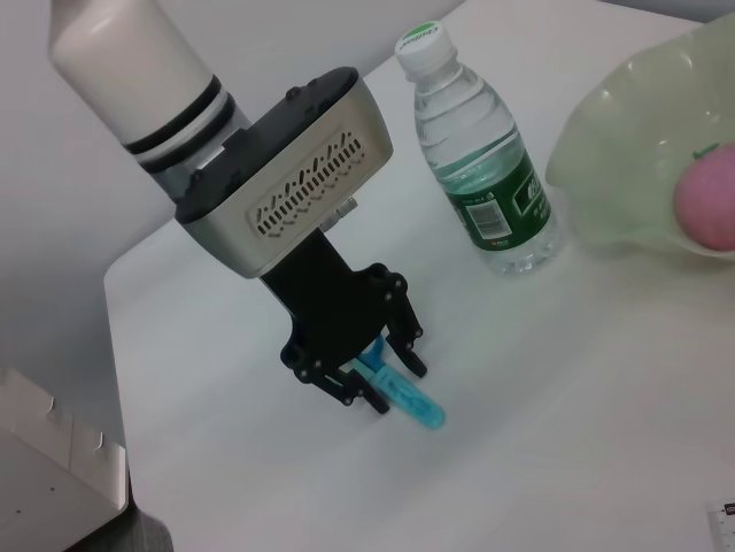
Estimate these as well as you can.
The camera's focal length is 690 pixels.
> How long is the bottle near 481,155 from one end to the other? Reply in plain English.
Physically, the bottle near 481,155 is about 0.178 metres in length.
